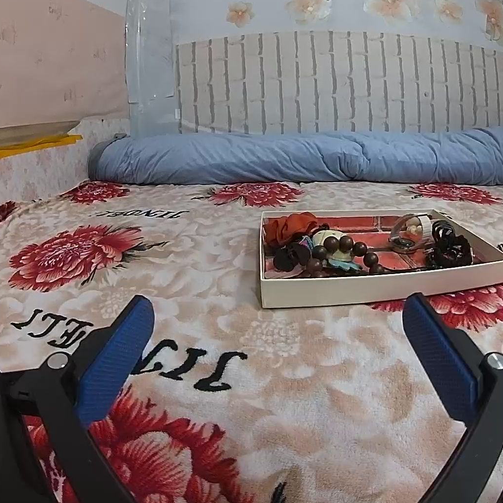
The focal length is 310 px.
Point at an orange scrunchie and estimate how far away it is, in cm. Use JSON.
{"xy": [280, 229], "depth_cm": 40.7}
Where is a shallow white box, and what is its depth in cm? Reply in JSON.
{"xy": [335, 291], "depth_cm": 30.2}
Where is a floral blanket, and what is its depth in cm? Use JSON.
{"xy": [250, 422], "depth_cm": 17.2}
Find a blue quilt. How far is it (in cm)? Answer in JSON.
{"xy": [496, 155], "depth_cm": 85.3}
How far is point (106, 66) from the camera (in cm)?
106.8
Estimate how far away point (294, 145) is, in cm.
97.4
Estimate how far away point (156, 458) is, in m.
0.132
